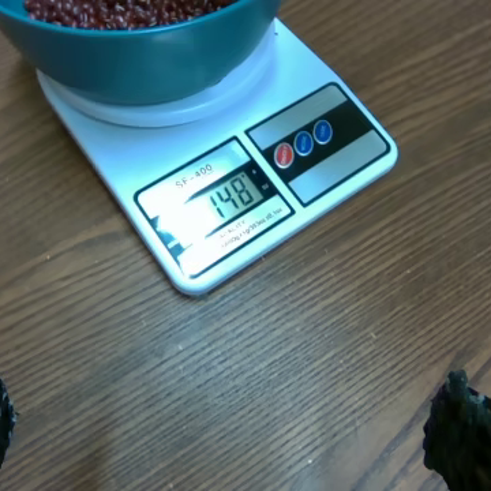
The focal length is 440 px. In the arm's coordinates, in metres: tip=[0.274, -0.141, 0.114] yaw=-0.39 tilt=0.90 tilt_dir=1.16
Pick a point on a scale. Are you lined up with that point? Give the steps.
Scale: at (228, 164)
Spot straight below the gripper: (220, 432)
Error right in the image ≈ 0.002 m
Error up in the image ≈ 0.134 m
Image right, in the arm's axes = (cos(yaw), sin(yaw)) = (cos(-0.39), sin(-0.39)) = (0.925, -0.380)
Image up, in the arm's axes = (-sin(yaw), cos(yaw)) = (0.380, 0.925)
Move = error right × image right + error up × image up = 0.002 × (0.925, -0.380) + 0.134 × (0.380, 0.925) = (0.053, 0.123) m
Goal = tip + move = (0.274, -0.141) + (0.053, 0.123) = (0.327, -0.018) m
Length of the move = √(0.053² + 0.123²) = 0.134 m
Lined up (within 0.02 m)? 0.134 ≥ 0.02, so no
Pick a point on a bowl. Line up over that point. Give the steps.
Bowl: at (152, 66)
Spot straight below the gripper: (220, 432)
Error right in the image ≈ -0.032 m
Error up in the image ≈ 0.137 m
Image right, in the arm's axes = (cos(yaw), sin(yaw)) = (cos(-0.39), sin(-0.39)) = (0.925, -0.380)
Image up, in the arm's axes = (-sin(yaw), cos(yaw)) = (0.380, 0.925)
Move = error right × image right + error up × image up = -0.032 × (0.925, -0.380) + 0.137 × (0.380, 0.925) = (0.022, 0.139) m
Goal = tip + move = (0.274, -0.141) + (0.022, 0.139) = (0.296, -0.002) m
Length of the move = √(0.022² + 0.139²) = 0.141 m
Lined up before the move (within 0.02 m)? 0.141 ≥ 0.02, so no
